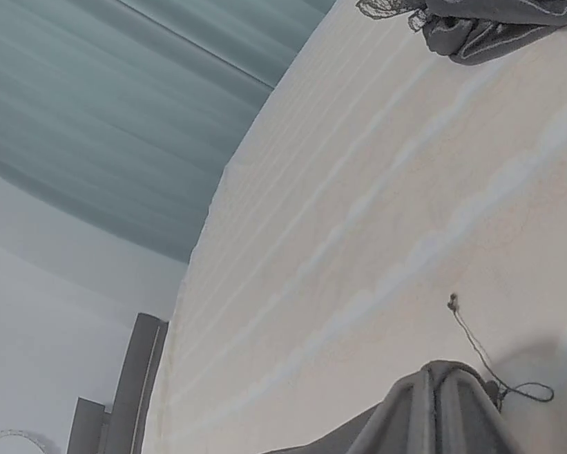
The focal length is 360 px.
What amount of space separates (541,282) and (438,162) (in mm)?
98

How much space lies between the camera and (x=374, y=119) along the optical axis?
0.29 metres

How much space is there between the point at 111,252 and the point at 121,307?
382 mm

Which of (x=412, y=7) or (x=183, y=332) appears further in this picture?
(x=183, y=332)

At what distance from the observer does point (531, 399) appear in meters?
0.09

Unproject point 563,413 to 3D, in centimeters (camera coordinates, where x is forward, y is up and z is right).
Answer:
(7.6, -5.8, 7.5)

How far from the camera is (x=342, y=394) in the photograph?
189 millimetres

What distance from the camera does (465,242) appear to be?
139mm

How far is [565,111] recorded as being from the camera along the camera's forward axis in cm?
10.7

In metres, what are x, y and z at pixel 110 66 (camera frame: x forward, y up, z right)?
(1.686, 0.730, -0.889)

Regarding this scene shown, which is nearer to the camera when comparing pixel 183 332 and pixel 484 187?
pixel 484 187

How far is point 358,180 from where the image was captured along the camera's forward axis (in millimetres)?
269

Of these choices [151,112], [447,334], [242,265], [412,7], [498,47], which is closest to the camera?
[447,334]

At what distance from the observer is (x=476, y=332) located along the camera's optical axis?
119mm

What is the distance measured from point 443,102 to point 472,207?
8.8 centimetres

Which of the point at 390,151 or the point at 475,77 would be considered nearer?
the point at 475,77

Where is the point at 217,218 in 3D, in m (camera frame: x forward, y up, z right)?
(1.080, 0.022, -0.189)

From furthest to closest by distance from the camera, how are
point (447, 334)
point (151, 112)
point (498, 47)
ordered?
point (151, 112), point (498, 47), point (447, 334)

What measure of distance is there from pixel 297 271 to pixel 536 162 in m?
0.23

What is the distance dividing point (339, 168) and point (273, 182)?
9.81 inches

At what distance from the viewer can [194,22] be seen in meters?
1.48

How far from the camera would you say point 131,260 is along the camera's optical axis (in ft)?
8.63

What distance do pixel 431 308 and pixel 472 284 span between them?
2.4cm
